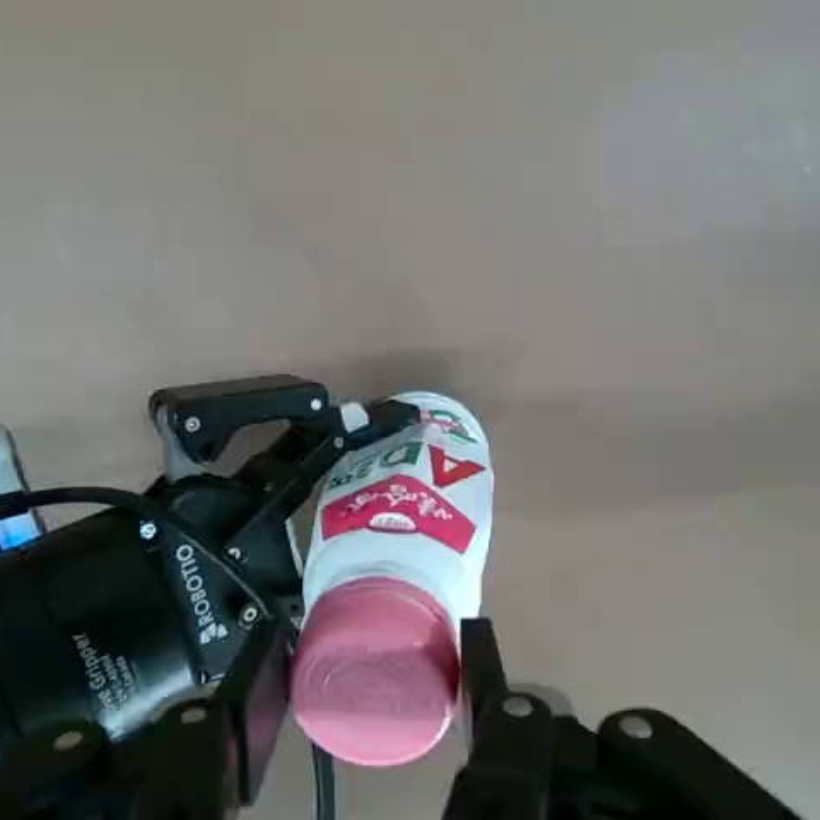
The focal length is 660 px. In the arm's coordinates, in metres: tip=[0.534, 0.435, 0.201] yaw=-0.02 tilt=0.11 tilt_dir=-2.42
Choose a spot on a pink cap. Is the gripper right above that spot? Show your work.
Pink cap: at (376, 675)
Going straight down, the gripper lands at: (379, 644)
Error right in the picture: about 0.001 m
Error up in the picture: about -0.003 m
Picture right, in the arm's axes = (cos(yaw), sin(yaw)) = (cos(-0.02), sin(-0.02)) = (1.000, -0.020)
Picture up, in the arm's axes = (-sin(yaw), cos(yaw)) = (0.020, 1.000)
Move = error right * picture right + error up * picture up = 0.001 * (1.000, -0.020) + (-0.003) * (0.020, 1.000) = (0.001, -0.003) m
Target = tip + move = (0.534, 0.435) + (0.001, -0.003) = (0.535, 0.432) m
Length of the move = sqrt(0.001^2 + (-0.003)^2) = 0.003 m
Lined up (within 0.02 m)? 0.003 < 0.02, so yes
